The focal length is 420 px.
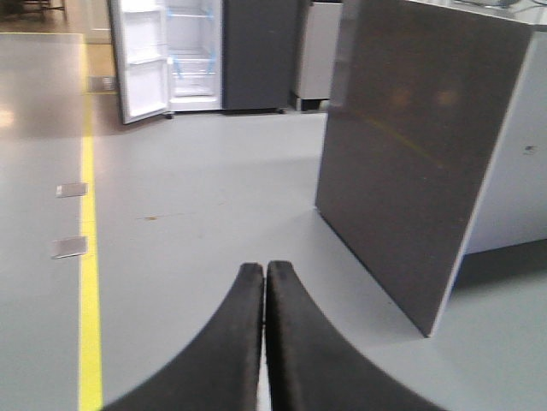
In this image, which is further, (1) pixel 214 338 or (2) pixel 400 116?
(2) pixel 400 116

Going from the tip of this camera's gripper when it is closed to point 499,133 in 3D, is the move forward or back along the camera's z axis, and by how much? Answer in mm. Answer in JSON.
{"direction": "forward", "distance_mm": 873}

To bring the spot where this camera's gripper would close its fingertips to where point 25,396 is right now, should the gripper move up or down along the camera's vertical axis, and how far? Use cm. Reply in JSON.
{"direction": "down", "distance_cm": 48.0}

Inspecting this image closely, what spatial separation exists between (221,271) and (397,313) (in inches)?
23.78

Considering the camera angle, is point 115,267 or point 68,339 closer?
point 68,339

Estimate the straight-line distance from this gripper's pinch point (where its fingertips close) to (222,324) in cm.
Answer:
3.8

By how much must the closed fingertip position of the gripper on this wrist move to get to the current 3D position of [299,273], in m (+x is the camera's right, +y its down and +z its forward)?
(0.131, 0.276, 1.395)

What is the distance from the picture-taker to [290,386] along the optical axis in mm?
65

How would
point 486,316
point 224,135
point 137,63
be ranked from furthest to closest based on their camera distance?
point 224,135, point 137,63, point 486,316

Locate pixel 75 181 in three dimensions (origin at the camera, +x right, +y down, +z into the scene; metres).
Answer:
(-0.879, -0.033, 1.995)

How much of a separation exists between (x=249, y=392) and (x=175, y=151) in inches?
93.26

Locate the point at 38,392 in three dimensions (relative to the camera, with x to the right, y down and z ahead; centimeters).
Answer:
(-55.6, 50.5, 105.1)

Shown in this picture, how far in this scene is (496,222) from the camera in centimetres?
165.4

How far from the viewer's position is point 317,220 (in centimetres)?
183.5

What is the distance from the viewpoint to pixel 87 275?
1.435 m

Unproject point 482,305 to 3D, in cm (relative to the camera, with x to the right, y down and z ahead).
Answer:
(74.3, 39.6, 144.0)

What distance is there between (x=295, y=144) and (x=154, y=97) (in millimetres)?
931

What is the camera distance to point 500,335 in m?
1.322

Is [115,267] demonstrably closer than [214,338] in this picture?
No

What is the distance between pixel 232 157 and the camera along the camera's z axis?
7.708 feet

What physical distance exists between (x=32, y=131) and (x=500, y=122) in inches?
95.40

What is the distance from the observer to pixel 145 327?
1.257 metres

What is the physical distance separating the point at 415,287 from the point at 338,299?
25.1 cm

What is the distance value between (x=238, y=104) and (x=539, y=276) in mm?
2023

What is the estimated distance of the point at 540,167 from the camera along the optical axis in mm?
1560

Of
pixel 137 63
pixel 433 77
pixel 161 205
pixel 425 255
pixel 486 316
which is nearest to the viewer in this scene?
pixel 433 77

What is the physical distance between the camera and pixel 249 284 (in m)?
0.102
